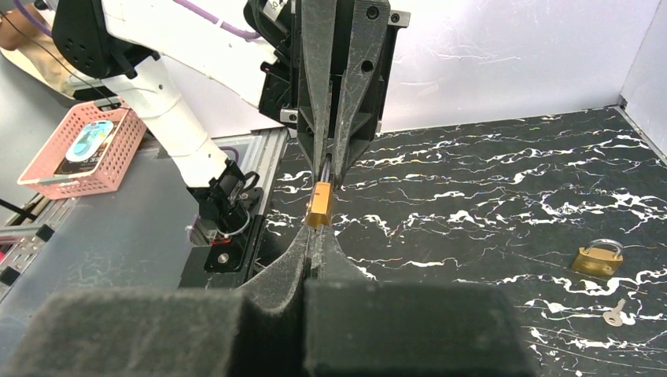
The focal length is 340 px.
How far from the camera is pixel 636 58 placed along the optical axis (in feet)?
2.17

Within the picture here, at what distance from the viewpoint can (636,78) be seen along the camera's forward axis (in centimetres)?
66.7

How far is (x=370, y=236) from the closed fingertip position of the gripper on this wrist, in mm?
443

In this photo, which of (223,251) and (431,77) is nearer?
(223,251)

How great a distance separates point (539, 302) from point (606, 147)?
1.189 feet

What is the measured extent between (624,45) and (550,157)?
0.887 feet

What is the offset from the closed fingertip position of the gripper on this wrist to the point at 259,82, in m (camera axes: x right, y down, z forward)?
(-0.069, -0.131, 0.203)

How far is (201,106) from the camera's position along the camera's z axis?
0.83m

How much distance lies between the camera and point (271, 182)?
2.403 feet

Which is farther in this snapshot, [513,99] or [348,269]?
[513,99]

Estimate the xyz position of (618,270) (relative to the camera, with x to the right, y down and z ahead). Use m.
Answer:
(0.391, 0.108, 0.464)

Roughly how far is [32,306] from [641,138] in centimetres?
116.4

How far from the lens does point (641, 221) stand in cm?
50.6

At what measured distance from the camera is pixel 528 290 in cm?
46.9

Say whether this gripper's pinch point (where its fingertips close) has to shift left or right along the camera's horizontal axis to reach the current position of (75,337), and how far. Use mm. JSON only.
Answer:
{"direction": "left", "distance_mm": 16}

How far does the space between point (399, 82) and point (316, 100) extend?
22.94 inches

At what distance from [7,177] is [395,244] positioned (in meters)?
2.37

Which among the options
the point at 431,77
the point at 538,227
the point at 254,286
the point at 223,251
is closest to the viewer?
the point at 254,286

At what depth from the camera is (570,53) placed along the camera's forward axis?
0.67m

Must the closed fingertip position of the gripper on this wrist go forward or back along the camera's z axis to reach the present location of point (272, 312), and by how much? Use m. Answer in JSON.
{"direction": "back", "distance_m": 0.106}

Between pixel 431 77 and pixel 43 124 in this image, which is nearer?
pixel 431 77

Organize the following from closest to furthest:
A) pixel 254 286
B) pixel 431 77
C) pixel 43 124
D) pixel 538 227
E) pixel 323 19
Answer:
pixel 254 286, pixel 323 19, pixel 538 227, pixel 431 77, pixel 43 124

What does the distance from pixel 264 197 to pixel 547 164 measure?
0.54m

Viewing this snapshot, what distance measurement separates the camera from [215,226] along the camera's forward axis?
2.099ft

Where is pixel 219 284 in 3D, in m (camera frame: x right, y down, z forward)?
(-0.194, 0.157, 0.574)

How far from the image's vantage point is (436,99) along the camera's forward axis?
0.76 metres

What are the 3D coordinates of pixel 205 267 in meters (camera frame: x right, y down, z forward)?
(-0.228, 0.134, 0.603)
